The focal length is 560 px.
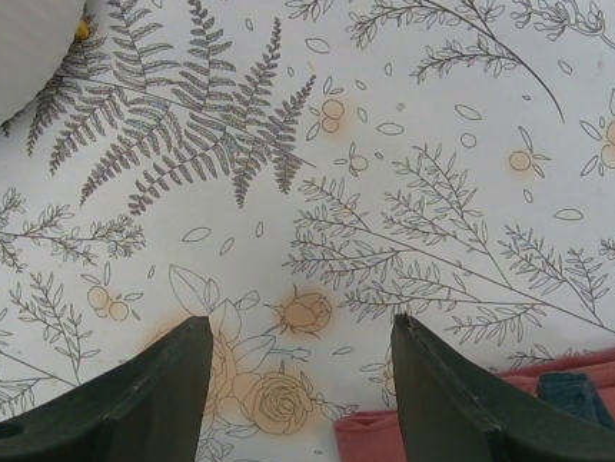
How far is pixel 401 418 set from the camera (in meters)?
0.130

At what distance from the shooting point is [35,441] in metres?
0.067

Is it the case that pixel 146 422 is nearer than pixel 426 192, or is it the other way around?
pixel 146 422

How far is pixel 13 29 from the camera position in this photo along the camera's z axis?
0.583 feet

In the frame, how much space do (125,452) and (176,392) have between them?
3.0 cm

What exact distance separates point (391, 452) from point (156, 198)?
13.9cm

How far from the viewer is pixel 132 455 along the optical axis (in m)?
0.081

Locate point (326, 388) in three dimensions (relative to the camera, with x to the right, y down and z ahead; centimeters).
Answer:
(0.8, 6.5, 22.9)

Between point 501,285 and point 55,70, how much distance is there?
0.634 feet

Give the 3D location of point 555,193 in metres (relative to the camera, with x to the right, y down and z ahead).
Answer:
(0.100, -0.015, 0.227)

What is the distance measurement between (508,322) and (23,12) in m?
0.207

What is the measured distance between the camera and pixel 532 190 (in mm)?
228

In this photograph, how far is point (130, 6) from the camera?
0.772 ft

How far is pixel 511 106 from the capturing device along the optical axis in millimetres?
229

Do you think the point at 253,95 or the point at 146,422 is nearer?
the point at 146,422

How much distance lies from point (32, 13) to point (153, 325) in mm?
123

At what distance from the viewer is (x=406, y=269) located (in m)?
0.229

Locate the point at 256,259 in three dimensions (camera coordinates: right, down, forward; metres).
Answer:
(-0.021, 0.012, 0.231)

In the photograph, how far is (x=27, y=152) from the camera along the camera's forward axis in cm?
23.6

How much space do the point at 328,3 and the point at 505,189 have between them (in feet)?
0.342
